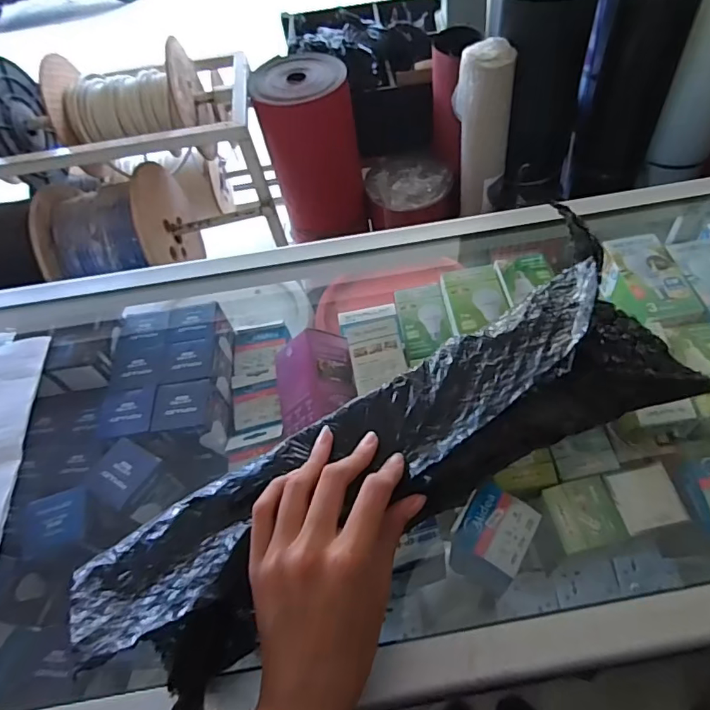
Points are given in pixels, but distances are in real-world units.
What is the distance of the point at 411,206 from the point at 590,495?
3.590ft

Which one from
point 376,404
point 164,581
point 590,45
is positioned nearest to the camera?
point 164,581

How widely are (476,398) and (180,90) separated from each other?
1106mm

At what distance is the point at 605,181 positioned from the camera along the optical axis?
127.6cm

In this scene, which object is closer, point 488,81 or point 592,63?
point 488,81

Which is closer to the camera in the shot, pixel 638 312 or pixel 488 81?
pixel 638 312

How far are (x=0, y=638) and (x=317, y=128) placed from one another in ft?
3.86

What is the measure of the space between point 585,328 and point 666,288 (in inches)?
10.83

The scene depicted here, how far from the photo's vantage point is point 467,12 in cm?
141.0

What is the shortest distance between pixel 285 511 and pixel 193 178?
171.3 cm

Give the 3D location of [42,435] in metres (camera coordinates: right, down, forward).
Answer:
(-0.311, 0.079, 0.531)

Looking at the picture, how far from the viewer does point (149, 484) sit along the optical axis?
466mm

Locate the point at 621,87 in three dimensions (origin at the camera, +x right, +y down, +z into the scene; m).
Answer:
(0.646, -0.648, 1.103)

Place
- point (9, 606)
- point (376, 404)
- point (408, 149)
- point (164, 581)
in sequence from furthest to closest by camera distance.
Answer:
point (408, 149), point (9, 606), point (376, 404), point (164, 581)

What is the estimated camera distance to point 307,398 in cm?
50.0

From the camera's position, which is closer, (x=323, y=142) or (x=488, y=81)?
(x=488, y=81)

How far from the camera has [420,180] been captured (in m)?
1.42

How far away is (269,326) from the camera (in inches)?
24.29

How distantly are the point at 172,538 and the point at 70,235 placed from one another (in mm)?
1091

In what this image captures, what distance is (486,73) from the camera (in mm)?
1034

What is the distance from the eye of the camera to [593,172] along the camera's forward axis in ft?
4.33

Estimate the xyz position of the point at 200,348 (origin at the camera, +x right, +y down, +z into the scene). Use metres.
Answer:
(-0.160, -0.009, 0.538)

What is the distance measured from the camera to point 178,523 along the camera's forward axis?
298mm
